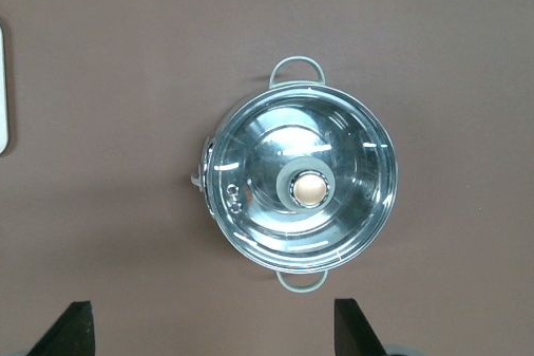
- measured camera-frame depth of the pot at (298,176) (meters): 0.468
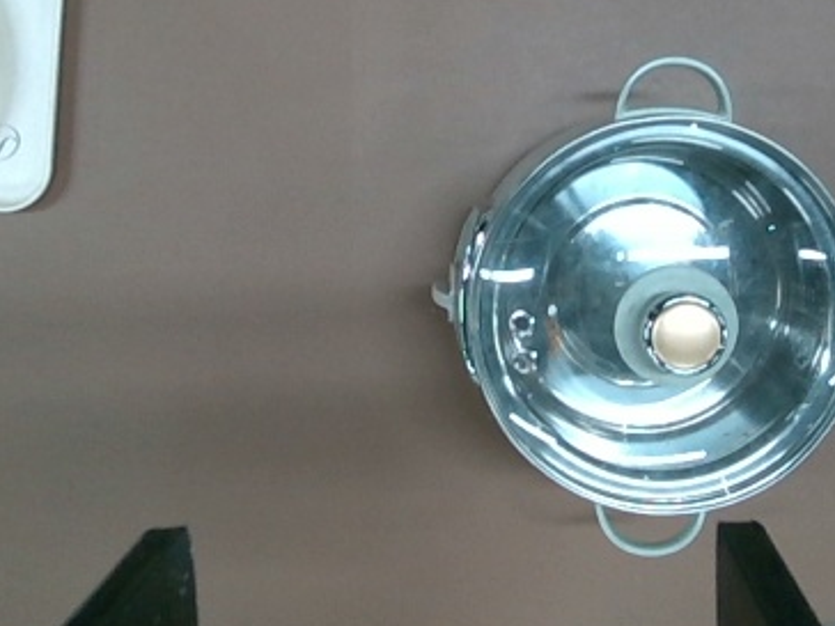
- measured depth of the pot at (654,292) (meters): 0.493
